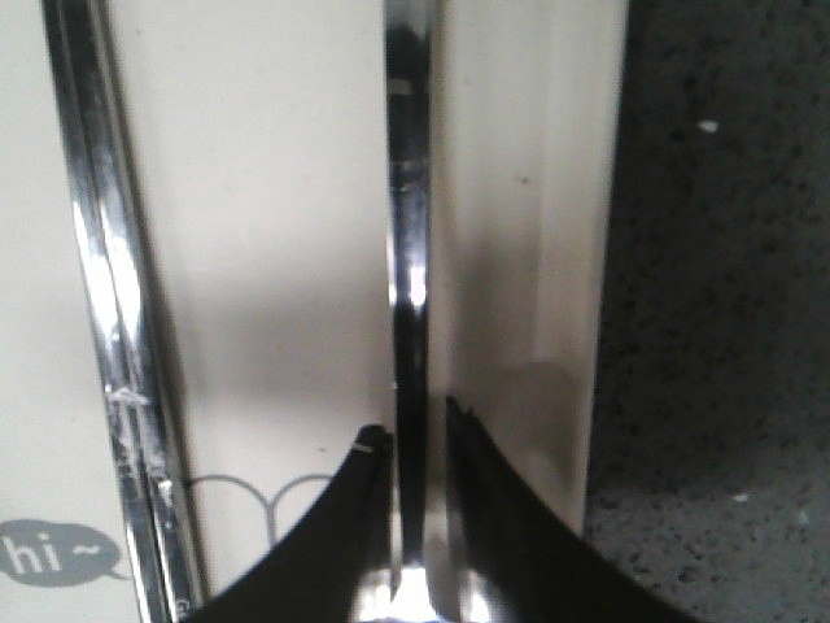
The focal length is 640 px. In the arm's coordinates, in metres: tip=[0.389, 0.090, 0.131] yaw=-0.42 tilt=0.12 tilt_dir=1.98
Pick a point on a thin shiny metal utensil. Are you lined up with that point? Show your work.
Thin shiny metal utensil: pixel (148, 470)
Going straight down, the gripper lands at: (431, 444)
Gap right in the picture ≈ -0.059 m
Gap up in the picture ≈ -0.007 m
Picture right, in the arm's axes = (cos(yaw), sin(yaw)) = (cos(-0.42), sin(-0.42)) = (0.913, -0.408)
Picture up, in the arm's axes = (-sin(yaw), cos(yaw)) = (0.408, 0.913)
Move = gap right · picture right + gap up · picture up = -0.059 · (0.913, -0.408) + (-0.007) · (0.408, 0.913) = (-0.057, 0.018) m
Goal = tip + move = (0.389, 0.090) + (-0.057, 0.018) = (0.332, 0.108) m
Distance to move = √((-0.057)² + 0.018²) = 0.060 m
Lined up (within 0.02 m)? 0.060 ≥ 0.02, so no
